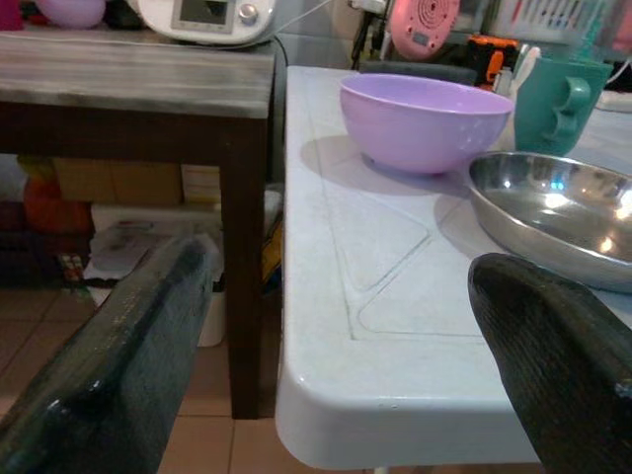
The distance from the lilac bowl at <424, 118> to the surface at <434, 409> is 19.4cm.
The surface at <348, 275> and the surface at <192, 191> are 93.0cm apart.
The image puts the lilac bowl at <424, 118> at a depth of 27.5cm.
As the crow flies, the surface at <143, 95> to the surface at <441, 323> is 44.2cm.
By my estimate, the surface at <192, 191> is 106.4cm from the camera.
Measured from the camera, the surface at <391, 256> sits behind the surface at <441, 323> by 4.5cm.
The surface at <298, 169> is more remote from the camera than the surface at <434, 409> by 18.6cm.
